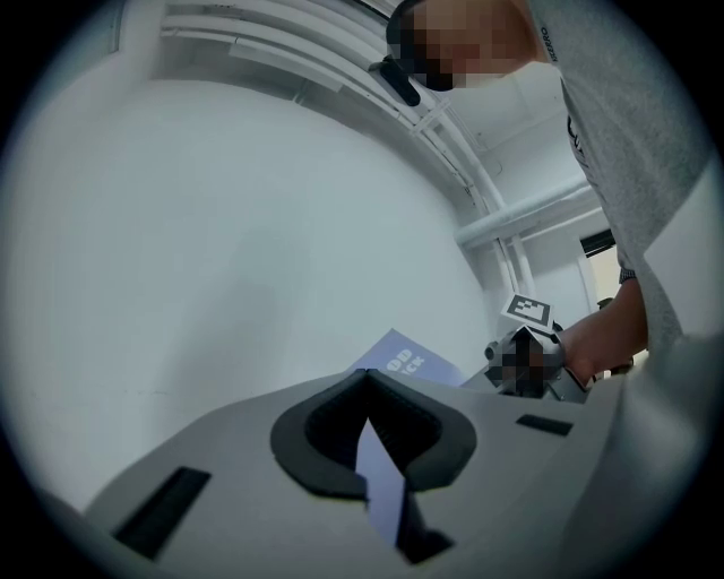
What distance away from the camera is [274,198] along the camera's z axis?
555 mm

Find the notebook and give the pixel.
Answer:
(378,475)

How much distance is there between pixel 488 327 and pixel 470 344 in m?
0.55

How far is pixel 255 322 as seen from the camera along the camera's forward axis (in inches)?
16.33

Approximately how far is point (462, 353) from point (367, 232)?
1.00 meters

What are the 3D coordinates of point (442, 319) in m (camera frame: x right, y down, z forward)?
(0.486, 0.209, 0.979)

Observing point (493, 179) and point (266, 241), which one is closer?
point (266, 241)

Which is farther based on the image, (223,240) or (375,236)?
(375,236)

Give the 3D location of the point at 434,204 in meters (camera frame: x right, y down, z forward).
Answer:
(0.675, -0.769, 1.457)

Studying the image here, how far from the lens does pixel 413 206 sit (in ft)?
3.85

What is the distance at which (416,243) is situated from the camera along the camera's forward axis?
3.407 ft

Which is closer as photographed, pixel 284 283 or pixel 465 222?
pixel 284 283

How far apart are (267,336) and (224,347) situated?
11.6 centimetres

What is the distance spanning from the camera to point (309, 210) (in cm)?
63.6

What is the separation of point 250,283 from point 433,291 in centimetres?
94.3

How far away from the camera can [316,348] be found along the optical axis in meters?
0.50

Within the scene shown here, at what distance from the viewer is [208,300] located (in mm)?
353

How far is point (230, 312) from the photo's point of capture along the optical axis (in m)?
0.38
